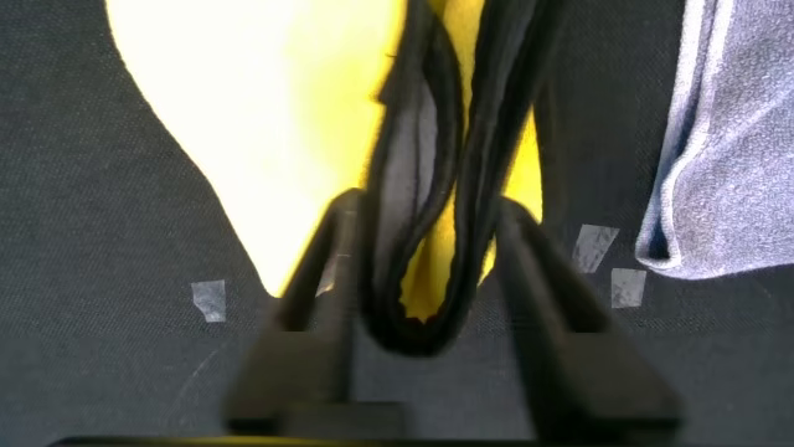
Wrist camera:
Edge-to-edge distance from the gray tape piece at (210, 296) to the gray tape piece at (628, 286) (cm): 21.0
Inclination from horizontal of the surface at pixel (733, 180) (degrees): 3
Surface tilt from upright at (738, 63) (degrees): 58
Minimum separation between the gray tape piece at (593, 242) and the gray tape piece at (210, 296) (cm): 18.5
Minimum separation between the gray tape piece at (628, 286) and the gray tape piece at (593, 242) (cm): 1.0
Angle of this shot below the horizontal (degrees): 67
